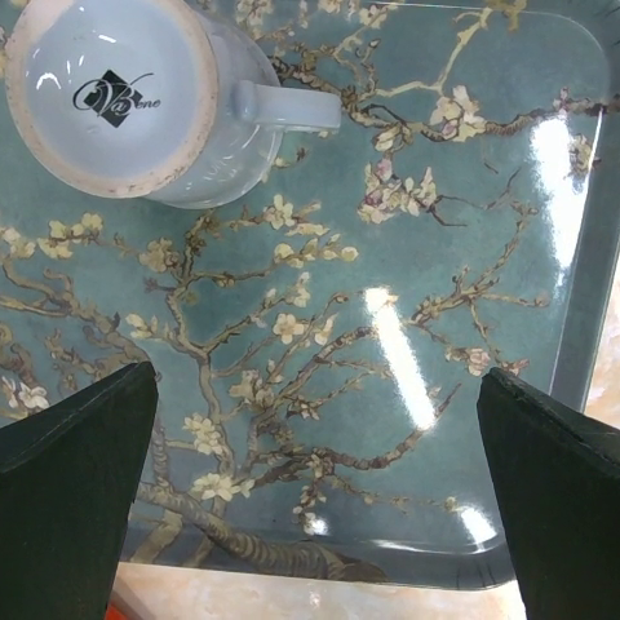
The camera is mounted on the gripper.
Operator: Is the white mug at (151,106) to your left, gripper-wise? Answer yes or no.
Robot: Yes.
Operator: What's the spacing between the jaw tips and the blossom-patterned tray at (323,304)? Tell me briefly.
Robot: Around 13.4 centimeters to the blossom-patterned tray at (323,304).
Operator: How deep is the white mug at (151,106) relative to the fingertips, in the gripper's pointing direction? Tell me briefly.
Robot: Approx. 8.0 centimeters.
